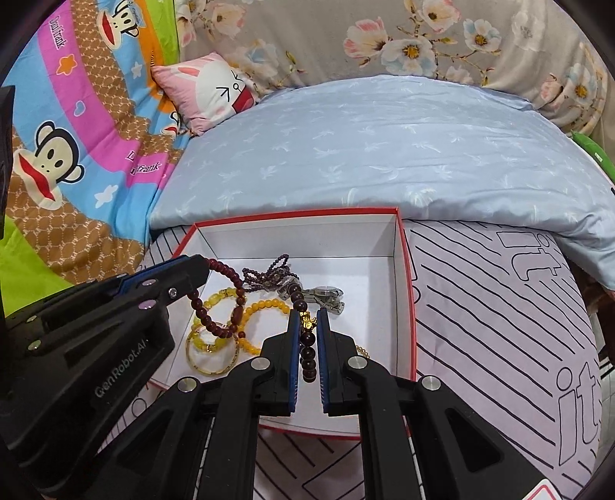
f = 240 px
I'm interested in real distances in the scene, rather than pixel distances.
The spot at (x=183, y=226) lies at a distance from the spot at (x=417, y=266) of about 37.3 centimetres.
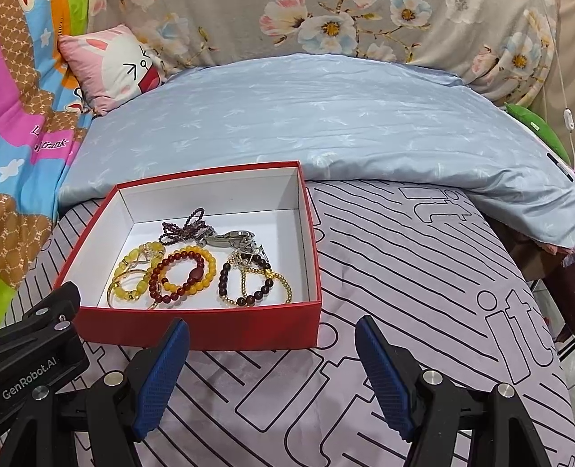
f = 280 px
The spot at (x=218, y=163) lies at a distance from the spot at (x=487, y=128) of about 67.2 centimetres.
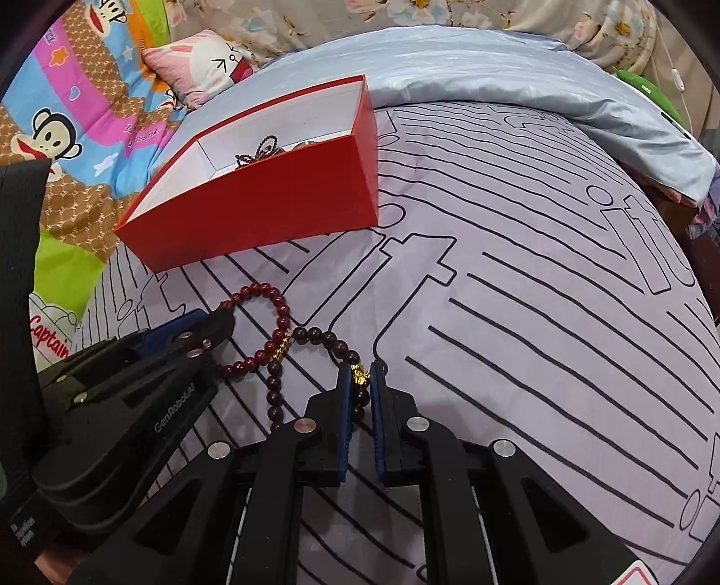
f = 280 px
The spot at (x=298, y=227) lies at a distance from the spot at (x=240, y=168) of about 5.7 centimetres.
